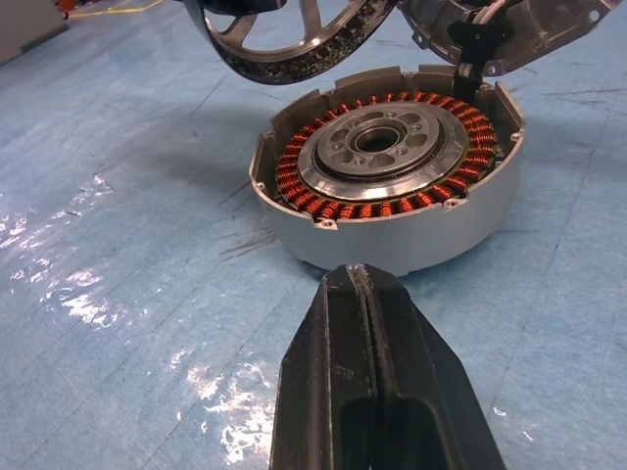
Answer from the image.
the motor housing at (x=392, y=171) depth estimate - 0.127 m
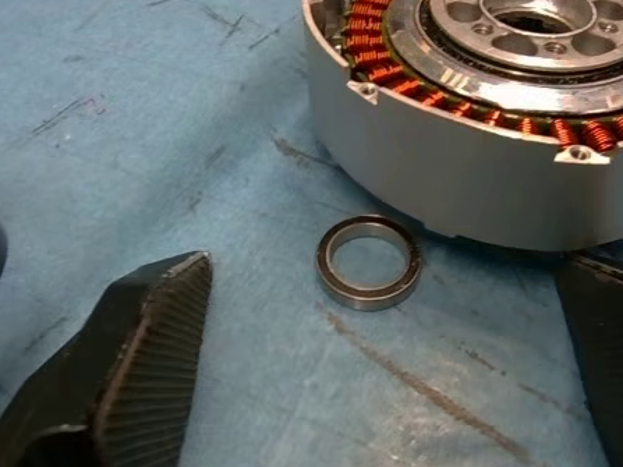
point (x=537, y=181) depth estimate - 0.083 m
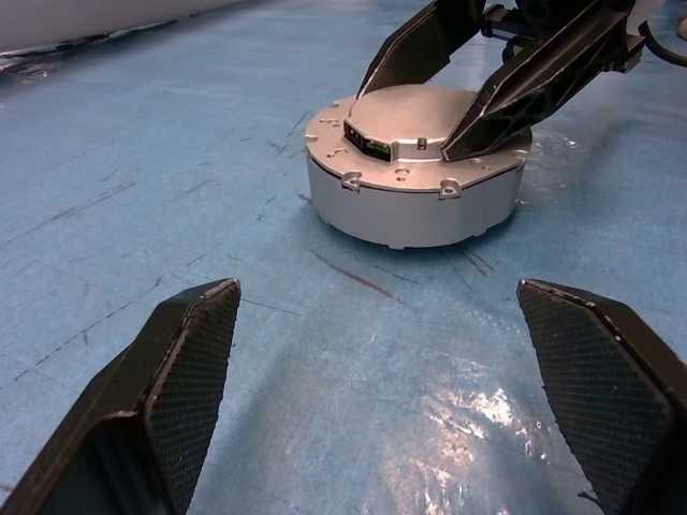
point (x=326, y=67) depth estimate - 0.391 m
